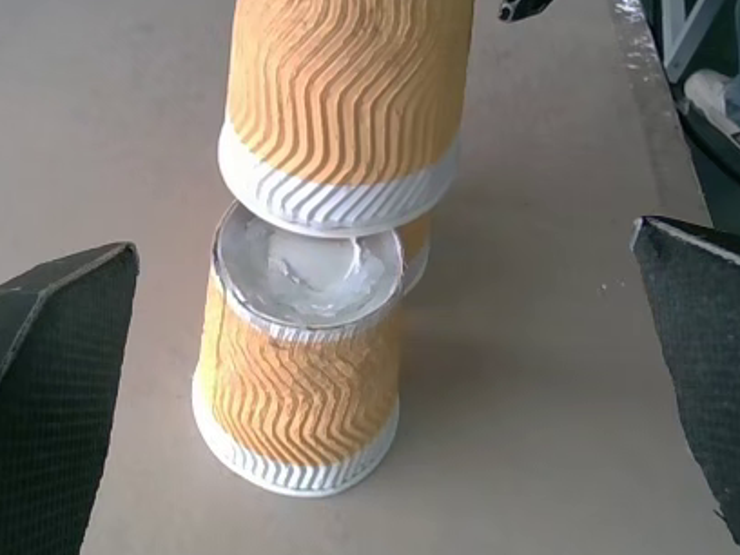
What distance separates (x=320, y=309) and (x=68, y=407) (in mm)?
105

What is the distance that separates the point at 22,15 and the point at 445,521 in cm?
33.2

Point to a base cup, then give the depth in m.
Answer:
(300, 367), 0.183 m

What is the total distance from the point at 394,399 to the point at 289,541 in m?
0.054

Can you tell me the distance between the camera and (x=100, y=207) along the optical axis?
0.954ft

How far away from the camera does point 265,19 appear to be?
0.490 feet

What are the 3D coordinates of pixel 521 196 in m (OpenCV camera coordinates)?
(0.067, -0.036, 0.318)

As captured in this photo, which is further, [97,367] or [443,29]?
[443,29]

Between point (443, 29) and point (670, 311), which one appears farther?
point (443, 29)

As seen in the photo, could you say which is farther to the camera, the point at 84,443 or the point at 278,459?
the point at 278,459

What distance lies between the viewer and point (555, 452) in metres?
0.248

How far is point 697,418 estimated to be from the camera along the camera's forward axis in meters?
0.090

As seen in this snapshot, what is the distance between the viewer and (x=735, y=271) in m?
0.081

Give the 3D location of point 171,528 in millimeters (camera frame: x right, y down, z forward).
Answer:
(-61, 77, 221)

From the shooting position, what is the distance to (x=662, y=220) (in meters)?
0.099

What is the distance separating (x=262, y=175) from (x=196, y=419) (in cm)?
10.6

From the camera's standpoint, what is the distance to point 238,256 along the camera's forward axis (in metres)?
0.183

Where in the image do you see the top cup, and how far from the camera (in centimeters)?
(356, 20), 14.3 centimeters

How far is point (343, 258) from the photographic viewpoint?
0.617ft
